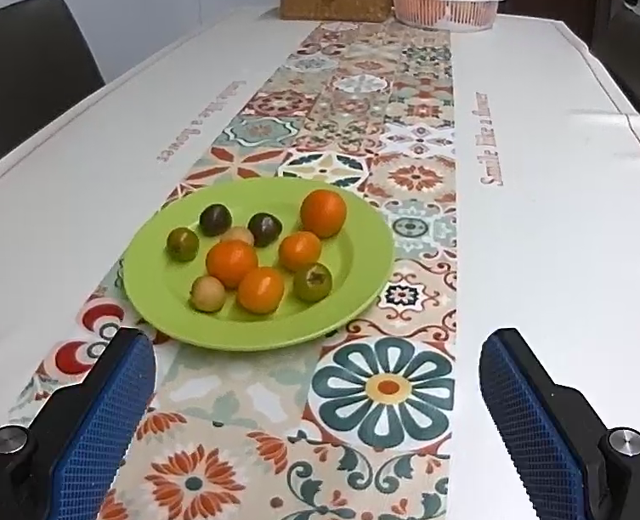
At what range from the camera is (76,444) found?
0.078 meters

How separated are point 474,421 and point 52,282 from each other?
1.183 ft

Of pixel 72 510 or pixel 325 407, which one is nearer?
pixel 72 510

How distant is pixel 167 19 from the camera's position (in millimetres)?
1792

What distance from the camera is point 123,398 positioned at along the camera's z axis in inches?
3.89

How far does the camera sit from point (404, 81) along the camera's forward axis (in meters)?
0.773

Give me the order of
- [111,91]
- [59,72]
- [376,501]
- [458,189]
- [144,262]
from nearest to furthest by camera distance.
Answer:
[376,501] < [144,262] < [458,189] < [111,91] < [59,72]

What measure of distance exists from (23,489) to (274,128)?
0.617 metres

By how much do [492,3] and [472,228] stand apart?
79.0 centimetres

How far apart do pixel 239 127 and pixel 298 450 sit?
18.46 inches

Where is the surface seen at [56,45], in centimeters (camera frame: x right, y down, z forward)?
(-68.7, -53.5, 114.8)

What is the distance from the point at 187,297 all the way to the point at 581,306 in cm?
31.0

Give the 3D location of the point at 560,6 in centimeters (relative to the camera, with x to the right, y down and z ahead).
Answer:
(119.3, -120.6, 215.1)

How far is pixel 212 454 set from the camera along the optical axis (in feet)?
0.980

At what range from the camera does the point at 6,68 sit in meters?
1.016

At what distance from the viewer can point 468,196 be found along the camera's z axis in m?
0.509

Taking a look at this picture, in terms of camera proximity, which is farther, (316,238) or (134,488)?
(316,238)

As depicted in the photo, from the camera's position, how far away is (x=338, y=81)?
0.784 metres

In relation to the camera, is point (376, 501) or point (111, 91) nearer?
point (376, 501)

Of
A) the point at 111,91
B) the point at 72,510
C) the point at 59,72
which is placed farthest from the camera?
the point at 59,72

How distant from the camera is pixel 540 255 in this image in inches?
17.01

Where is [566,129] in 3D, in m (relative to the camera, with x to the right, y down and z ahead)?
(0.330, -0.166, 0.629)

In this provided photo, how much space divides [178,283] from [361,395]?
17.5 centimetres
